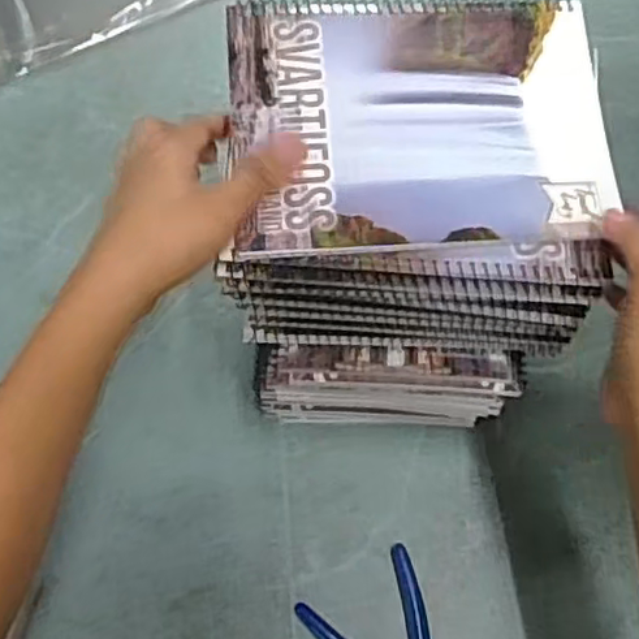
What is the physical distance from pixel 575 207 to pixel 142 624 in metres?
0.402

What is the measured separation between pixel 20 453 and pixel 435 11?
31.5cm

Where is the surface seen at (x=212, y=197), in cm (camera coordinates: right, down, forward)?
(-5.0, -5.8, 37.9)

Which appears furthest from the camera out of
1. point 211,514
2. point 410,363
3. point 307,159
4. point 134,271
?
point 211,514

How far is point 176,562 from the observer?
0.564 meters

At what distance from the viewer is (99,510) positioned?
0.577m

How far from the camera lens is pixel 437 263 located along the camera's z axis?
0.397 metres

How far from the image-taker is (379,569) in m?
0.567

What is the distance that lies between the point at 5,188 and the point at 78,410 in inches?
14.63

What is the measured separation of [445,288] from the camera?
1.346 feet

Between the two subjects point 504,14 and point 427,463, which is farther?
point 427,463

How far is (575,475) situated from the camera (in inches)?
23.17

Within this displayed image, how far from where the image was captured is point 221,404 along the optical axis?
2.001 feet

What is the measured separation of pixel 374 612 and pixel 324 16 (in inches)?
15.58

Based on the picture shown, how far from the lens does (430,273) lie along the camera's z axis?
1.313 feet

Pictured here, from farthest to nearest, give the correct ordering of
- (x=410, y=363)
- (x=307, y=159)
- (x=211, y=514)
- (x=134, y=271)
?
(x=211, y=514), (x=410, y=363), (x=307, y=159), (x=134, y=271)

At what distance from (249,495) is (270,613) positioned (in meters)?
0.086

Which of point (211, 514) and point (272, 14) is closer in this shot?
point (272, 14)

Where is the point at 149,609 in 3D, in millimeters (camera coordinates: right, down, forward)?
(-120, 205, 553)

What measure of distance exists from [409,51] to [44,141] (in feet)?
1.269

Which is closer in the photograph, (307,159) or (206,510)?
(307,159)

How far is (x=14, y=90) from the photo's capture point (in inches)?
28.33

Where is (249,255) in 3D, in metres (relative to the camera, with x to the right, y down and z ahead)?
(-0.035, -0.031, 0.394)
